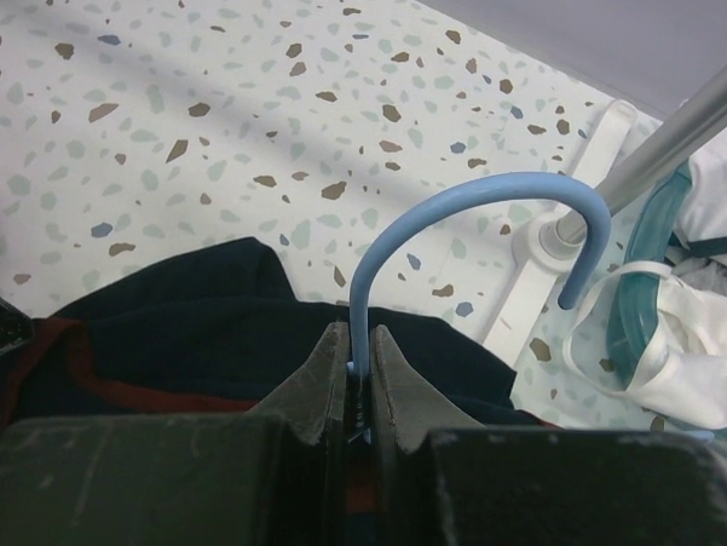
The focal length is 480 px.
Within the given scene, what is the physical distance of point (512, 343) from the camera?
0.368 meters

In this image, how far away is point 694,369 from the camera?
0.308m

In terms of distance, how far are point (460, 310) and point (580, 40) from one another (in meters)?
0.343

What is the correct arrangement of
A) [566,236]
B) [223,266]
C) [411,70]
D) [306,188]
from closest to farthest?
[223,266]
[566,236]
[306,188]
[411,70]

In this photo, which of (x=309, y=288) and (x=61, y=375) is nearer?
(x=61, y=375)

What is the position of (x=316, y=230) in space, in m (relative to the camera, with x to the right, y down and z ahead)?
(-0.039, -0.035, 0.397)

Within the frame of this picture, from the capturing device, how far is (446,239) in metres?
0.413

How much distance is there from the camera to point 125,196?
38.2cm

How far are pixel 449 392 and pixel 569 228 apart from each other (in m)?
0.167

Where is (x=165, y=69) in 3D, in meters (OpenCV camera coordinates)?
(-0.179, -0.184, 0.430)

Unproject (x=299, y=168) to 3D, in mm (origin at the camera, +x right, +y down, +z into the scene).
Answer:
(-56, -90, 415)

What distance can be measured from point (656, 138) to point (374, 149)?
0.228 m

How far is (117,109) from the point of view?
16.07 inches

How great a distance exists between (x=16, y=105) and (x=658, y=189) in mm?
531

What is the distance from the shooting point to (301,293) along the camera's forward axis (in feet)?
1.235

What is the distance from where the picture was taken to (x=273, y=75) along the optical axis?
0.445 m

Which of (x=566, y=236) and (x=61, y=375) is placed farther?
(x=566, y=236)

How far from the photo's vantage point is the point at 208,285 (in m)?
0.332

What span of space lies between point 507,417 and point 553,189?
9.70 inches

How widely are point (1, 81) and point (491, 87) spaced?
0.444 meters

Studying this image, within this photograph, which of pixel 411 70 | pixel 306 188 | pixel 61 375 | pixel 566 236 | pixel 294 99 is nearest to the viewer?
pixel 61 375

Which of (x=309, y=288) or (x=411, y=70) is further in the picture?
(x=411, y=70)

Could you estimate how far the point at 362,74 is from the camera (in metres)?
0.462
